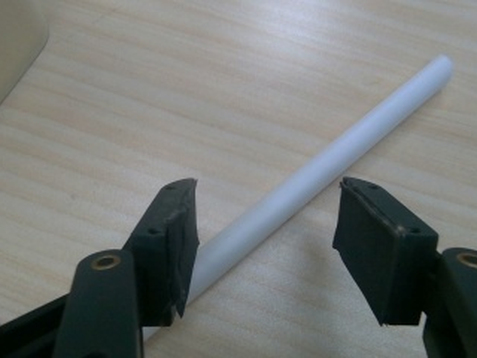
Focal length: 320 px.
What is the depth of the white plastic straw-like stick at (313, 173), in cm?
12.1
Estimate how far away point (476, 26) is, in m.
0.175
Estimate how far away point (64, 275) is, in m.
0.114
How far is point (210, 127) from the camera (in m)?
0.141
